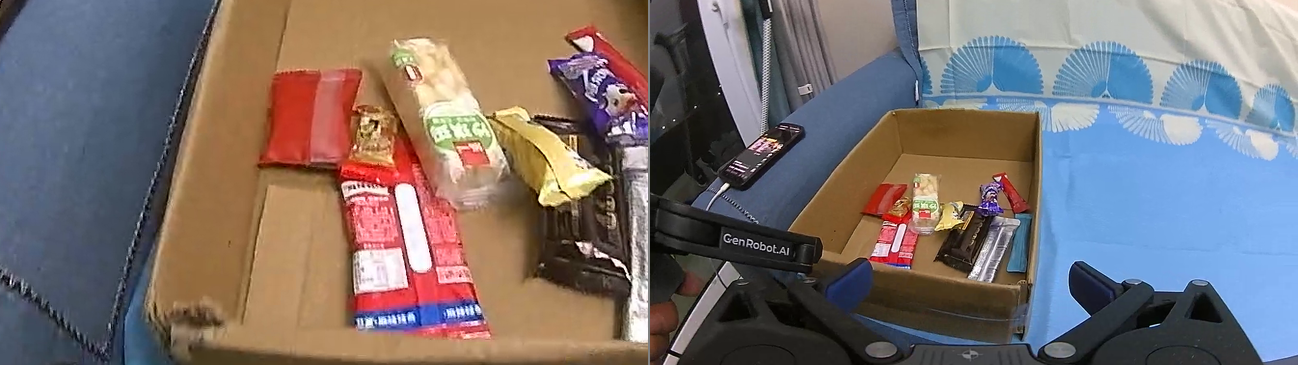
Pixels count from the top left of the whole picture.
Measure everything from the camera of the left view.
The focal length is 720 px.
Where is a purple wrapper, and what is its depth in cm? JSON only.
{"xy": [607, 97], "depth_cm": 40.5}
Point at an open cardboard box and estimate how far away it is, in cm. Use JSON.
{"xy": [207, 93], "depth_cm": 32.8}
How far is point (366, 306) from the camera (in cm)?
34.8
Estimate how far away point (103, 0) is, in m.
0.37
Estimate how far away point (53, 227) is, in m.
0.30
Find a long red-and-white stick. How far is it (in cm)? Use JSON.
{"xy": [411, 241], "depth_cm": 37.1}
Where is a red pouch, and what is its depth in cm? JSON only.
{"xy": [309, 115], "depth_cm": 42.5}
